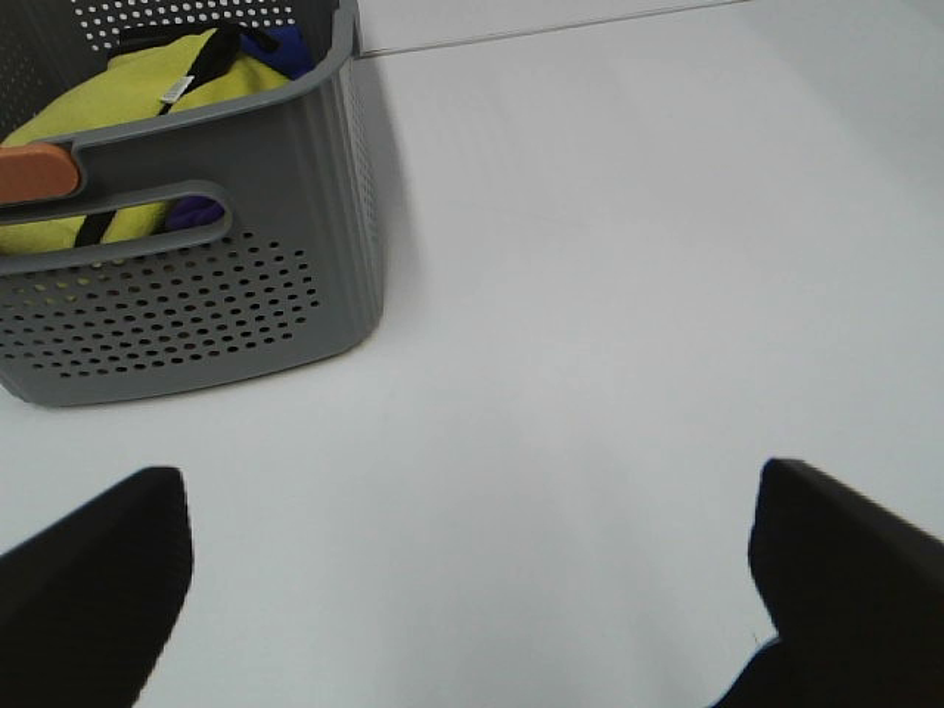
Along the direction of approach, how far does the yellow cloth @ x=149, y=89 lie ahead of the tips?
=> About 38.9 centimeters.
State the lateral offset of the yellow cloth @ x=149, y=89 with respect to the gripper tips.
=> It comes to 19.7 centimeters left.
